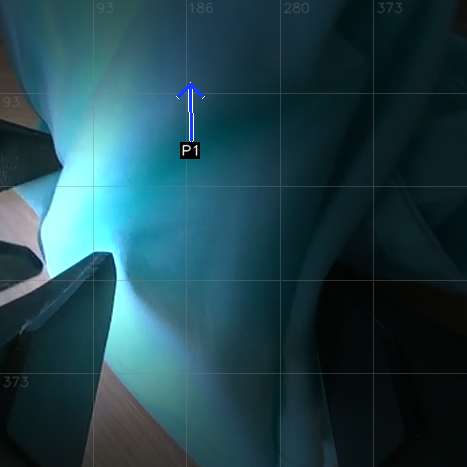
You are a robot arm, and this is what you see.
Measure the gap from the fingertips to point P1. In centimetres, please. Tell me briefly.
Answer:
Around 6.0 cm, I'd say.
